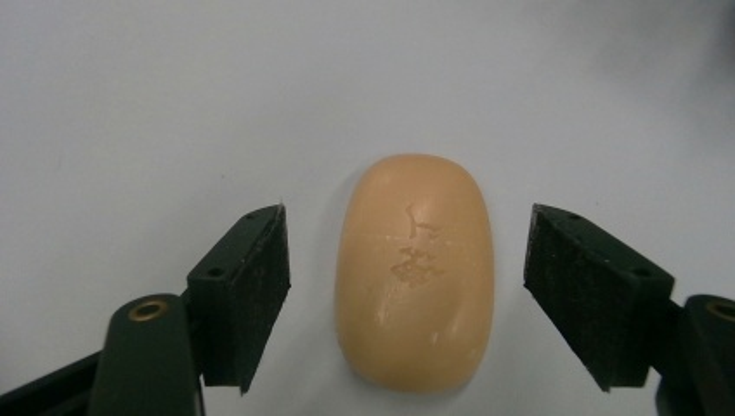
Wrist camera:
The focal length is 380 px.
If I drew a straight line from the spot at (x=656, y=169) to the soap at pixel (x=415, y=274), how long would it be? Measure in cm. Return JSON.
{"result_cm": 13.5}
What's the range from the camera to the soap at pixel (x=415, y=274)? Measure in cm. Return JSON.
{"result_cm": 13.0}
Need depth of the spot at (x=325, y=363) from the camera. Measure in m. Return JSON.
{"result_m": 0.140}
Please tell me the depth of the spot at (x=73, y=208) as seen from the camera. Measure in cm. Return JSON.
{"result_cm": 17.0}
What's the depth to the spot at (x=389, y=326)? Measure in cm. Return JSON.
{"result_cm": 12.5}
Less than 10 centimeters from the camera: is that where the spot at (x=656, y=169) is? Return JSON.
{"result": false}
